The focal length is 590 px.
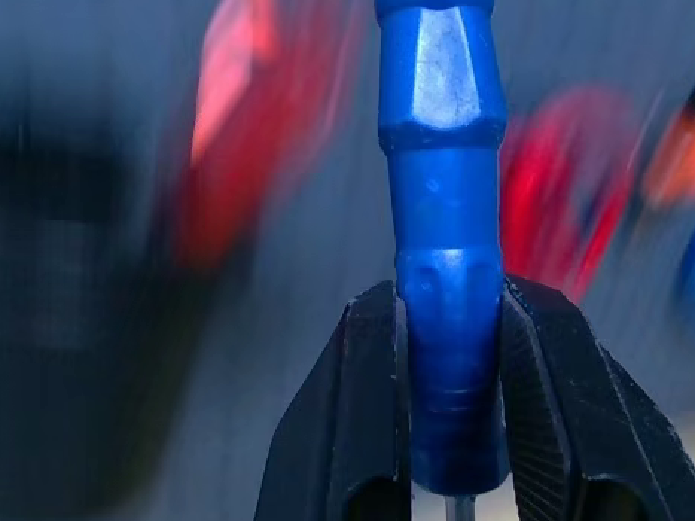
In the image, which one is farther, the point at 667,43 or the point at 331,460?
the point at 667,43

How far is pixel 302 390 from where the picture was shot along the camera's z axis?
7.5cm

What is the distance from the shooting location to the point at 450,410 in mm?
93

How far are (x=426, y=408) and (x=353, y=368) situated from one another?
0.027 meters

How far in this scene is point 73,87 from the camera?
226mm

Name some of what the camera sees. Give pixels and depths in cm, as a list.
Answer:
- blue-handled screwdriver (438, 216): 9.2 cm

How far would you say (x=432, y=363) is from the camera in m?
0.093

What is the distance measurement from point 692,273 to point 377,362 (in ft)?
1.294

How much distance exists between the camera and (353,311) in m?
0.087

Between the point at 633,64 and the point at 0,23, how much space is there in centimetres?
29.5

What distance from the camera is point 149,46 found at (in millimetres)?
228

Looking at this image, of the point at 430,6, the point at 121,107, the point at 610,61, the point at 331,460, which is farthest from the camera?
the point at 610,61

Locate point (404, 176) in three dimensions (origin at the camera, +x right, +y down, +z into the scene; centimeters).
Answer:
(0.9, -1.4, 9.5)

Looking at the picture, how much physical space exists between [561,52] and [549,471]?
273mm

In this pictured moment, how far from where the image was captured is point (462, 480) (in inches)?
3.77

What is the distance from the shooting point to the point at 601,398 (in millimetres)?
65

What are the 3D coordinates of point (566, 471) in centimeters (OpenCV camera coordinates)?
(2.3, 2.2, 6.0)

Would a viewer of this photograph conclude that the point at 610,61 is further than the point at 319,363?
Yes
